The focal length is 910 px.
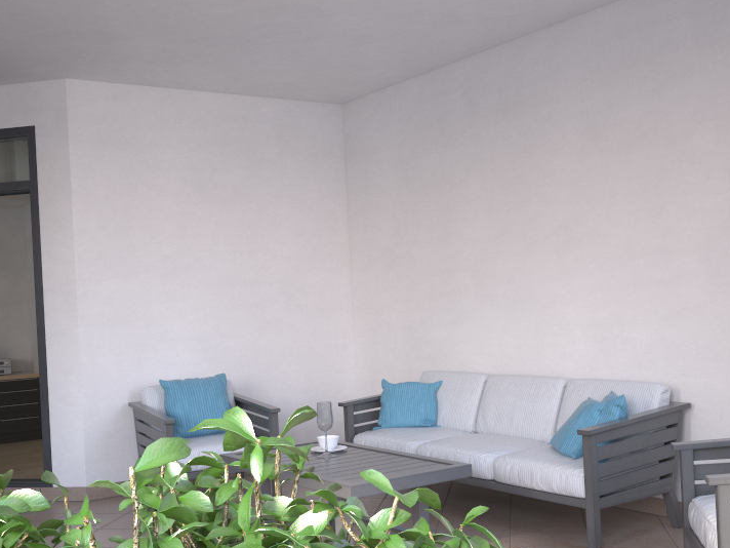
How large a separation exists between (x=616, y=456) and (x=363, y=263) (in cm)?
308

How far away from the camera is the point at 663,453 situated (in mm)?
4767

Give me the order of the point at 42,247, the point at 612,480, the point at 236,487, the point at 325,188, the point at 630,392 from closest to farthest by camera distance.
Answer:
the point at 236,487 < the point at 612,480 < the point at 630,392 < the point at 42,247 < the point at 325,188

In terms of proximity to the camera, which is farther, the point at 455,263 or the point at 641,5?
the point at 455,263

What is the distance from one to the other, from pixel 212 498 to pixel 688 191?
4386 millimetres

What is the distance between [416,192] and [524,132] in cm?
113

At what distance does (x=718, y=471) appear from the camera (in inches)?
154

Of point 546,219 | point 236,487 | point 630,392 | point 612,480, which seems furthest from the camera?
point 546,219

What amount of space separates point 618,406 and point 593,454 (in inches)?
13.8

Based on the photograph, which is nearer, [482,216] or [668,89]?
[668,89]

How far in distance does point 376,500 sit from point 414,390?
2.67 feet

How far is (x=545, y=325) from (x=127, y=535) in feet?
9.29

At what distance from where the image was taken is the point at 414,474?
4124mm

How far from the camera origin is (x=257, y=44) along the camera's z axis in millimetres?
5685

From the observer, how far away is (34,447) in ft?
31.0

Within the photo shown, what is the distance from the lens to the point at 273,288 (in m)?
7.05

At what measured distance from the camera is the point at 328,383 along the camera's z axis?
24.0 feet

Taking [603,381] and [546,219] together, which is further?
[546,219]

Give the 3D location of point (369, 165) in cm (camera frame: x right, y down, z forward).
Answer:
(3, -85, 724)

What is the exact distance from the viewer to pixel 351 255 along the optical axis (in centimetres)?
747

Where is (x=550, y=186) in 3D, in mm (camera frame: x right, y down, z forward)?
(1143, -541, 5714)

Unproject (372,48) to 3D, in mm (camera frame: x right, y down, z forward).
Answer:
(47, -1451, 5938)

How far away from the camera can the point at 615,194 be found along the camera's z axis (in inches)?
209
